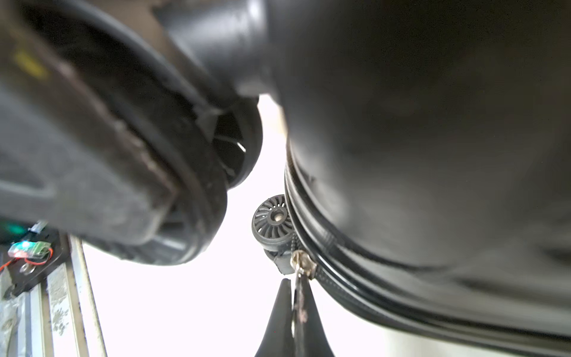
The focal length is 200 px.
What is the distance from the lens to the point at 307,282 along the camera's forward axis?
0.089 meters

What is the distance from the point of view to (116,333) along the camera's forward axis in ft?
0.657

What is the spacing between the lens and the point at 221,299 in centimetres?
19.6

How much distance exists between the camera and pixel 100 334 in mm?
204

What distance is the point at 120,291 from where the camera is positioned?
0.732 feet

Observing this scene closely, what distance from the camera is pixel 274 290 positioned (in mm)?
190

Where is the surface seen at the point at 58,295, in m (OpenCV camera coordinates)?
(-0.268, 0.130, 0.234)

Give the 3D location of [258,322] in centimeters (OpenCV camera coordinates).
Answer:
(-2.5, 12.2, 17.9)

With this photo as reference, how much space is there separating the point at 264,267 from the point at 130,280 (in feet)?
0.525

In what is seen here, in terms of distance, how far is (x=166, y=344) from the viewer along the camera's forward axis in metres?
0.185

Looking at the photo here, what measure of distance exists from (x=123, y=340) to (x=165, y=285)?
5.4cm

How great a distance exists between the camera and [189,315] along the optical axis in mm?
194

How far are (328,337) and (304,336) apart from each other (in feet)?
0.420

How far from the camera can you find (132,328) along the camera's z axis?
200 millimetres

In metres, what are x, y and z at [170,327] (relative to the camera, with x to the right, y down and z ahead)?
(-0.112, 0.136, 0.192)
